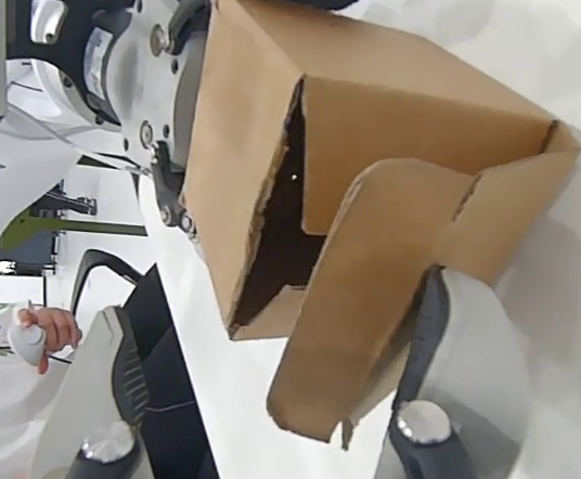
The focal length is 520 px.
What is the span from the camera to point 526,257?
0.16m

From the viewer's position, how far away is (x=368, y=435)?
0.23m

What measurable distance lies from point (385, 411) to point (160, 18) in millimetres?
190

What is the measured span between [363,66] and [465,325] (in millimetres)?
79

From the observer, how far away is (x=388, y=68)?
0.15 m

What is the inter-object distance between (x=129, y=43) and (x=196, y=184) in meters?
0.09

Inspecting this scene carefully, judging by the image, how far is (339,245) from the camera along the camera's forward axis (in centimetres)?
11.0

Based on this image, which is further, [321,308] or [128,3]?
[128,3]

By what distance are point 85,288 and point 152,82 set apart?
35.59 inches

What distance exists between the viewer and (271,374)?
0.33 metres

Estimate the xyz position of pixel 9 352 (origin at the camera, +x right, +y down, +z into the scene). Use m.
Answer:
(-0.481, 0.187, 0.859)

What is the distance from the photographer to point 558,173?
0.462 feet

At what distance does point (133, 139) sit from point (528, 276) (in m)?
0.18

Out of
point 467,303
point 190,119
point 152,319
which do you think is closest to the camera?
point 467,303

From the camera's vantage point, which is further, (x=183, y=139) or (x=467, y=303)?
(x=183, y=139)

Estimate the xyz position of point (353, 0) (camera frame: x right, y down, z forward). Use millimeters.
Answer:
(22, -85, 190)

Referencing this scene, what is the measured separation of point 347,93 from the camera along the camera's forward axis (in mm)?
130

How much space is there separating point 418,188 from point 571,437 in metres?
0.09

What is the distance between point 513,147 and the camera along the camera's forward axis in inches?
5.69

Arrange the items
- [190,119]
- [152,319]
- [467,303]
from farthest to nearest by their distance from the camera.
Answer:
[152,319], [190,119], [467,303]

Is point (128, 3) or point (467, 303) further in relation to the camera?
point (128, 3)

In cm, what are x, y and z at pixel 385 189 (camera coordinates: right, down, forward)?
(1.9, -1.1, 10.5)

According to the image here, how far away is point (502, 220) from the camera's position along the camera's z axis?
13.3cm
